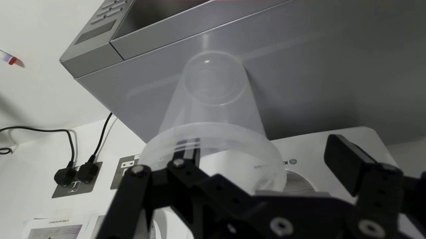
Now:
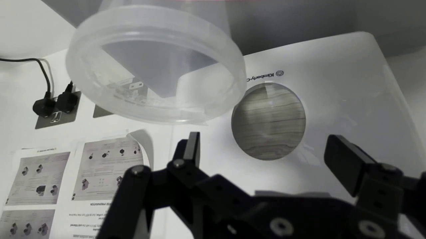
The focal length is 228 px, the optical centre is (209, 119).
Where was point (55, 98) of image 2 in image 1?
[77, 167]
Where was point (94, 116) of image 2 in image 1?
[111, 187]
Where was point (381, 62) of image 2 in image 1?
[384, 156]
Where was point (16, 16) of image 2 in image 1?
[59, 95]
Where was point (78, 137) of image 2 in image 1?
[92, 209]
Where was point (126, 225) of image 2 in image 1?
on the gripper
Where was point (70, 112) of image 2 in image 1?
[89, 182]
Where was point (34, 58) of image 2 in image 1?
[64, 129]
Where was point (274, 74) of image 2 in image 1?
[288, 162]
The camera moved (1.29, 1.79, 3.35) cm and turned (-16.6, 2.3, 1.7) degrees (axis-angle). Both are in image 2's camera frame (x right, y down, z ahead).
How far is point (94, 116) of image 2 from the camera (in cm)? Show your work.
Match in image 1: (111, 187)
Lens distortion: small
Without the rotation = (111, 187) rotated by (16.6, -2.3, -1.7) degrees = (106, 122)
Disparity in x = 106 − 94 = 12 px
Pixels from centre = 106 − 209 = -103 px
Depth = (focal length × move right − pixels from centre × move ahead) ÷ disparity = (228 × 1.29 − (-103) × 3.35) ÷ 12 = (294.12 − (-345.05)) ÷ 12 = 639.17 ÷ 12 = 53.3 cm
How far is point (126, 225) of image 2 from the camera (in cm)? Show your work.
Match in image 1: it moves with the camera, so can't triangulate
Estimated depth ≈ 7.8 cm
